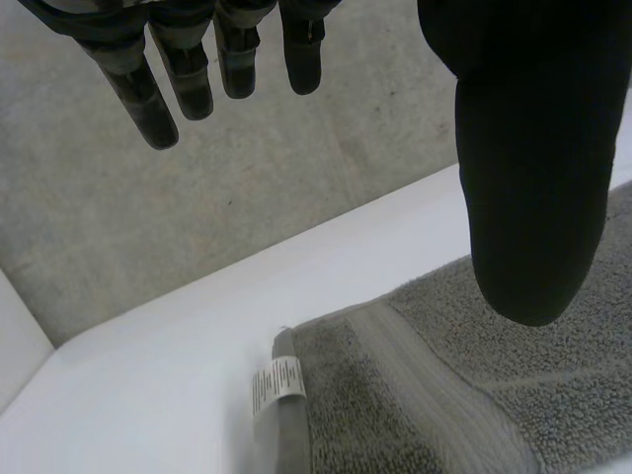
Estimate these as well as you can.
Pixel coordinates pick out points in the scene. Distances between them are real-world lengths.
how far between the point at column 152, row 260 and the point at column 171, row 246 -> They're about 3.9 centimeters apart.
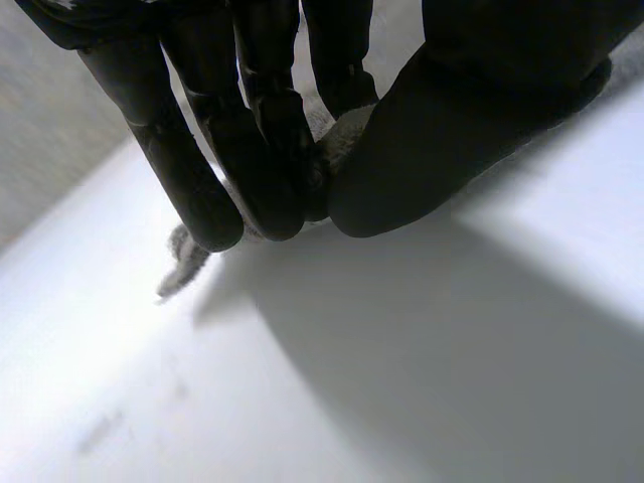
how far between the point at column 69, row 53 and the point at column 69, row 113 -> They're about 8.4 centimeters apart.
